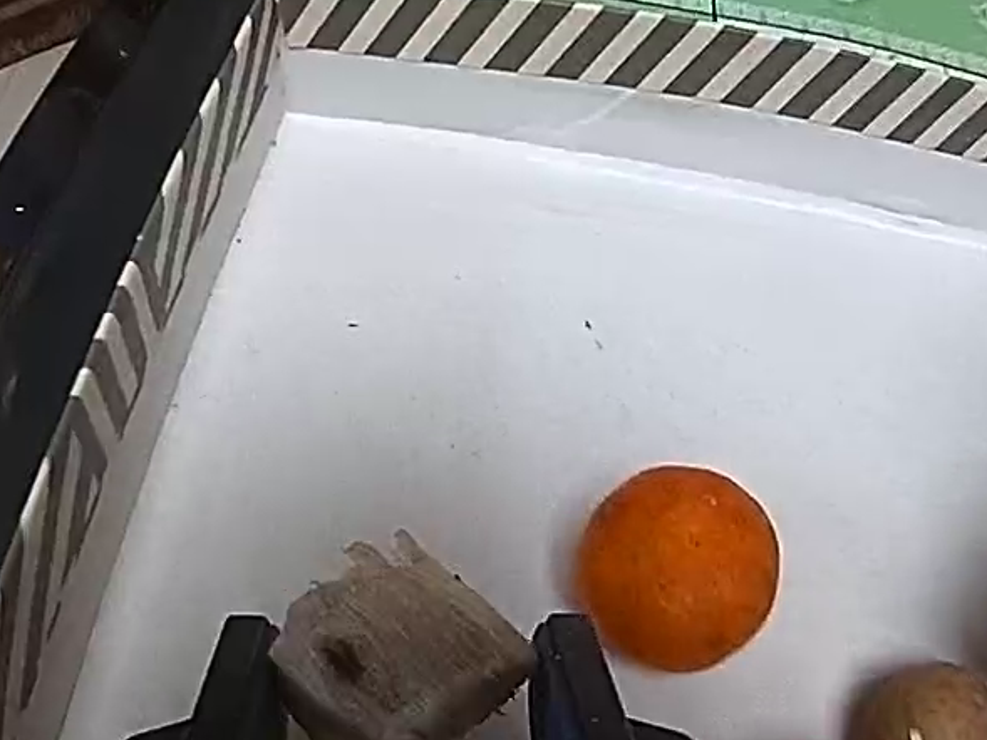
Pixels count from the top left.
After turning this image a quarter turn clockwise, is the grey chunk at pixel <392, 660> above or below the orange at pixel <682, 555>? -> Above
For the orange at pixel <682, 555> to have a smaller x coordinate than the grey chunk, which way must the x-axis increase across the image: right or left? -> Left
